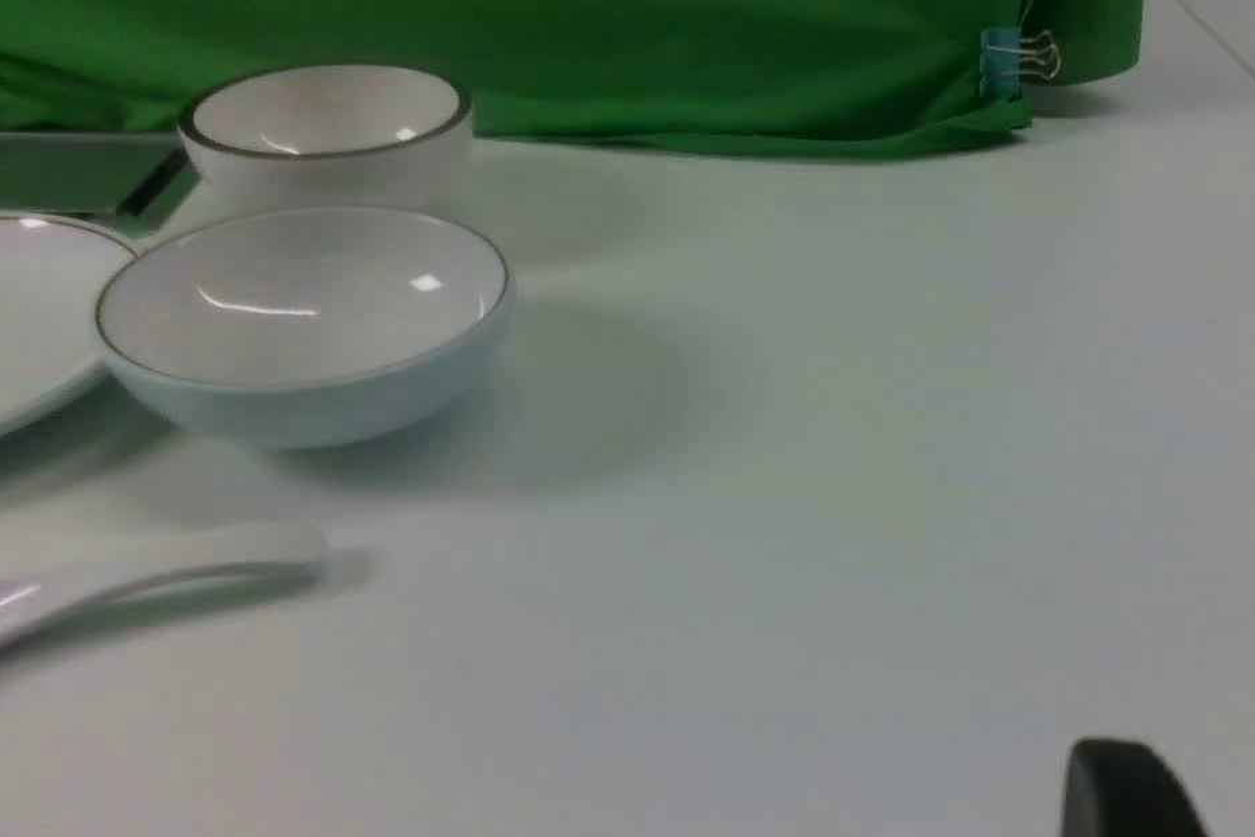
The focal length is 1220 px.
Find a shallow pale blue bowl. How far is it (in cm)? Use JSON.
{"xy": [307, 317], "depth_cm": 47.7}
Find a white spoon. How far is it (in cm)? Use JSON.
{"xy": [100, 593], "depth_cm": 33.9}
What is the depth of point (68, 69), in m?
0.61
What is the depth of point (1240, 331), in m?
0.49
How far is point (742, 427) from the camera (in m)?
0.43
